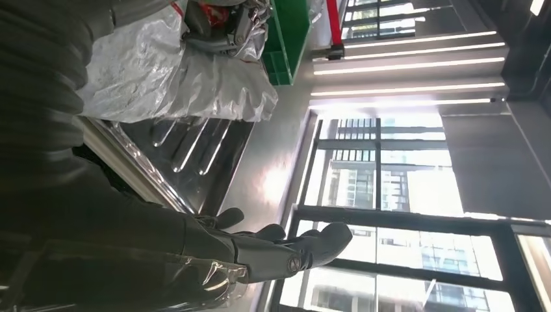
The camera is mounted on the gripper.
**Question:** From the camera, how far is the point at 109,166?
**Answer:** Maybe 256 mm.

